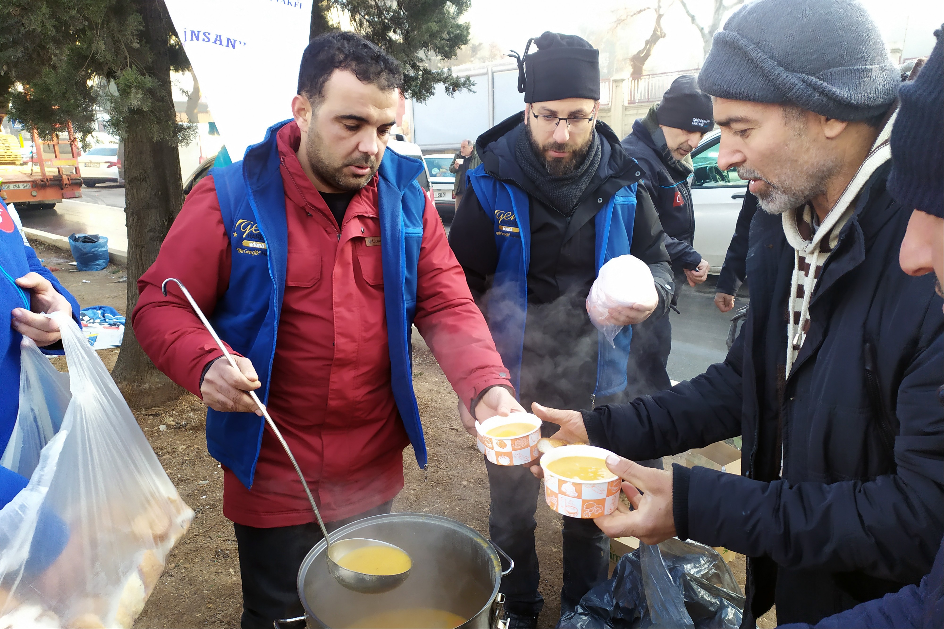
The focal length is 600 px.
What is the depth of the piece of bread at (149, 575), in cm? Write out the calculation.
Edge pixels: (151, 549), (145, 595)
Physical size ≈ 13.9 cm
Size in pixels = √((151 - 145)² + (595 - 549)²) = 46 px
Depth = focal length · physical size / size in pixels = 600 · 13.9 / 46 = 181.3 cm
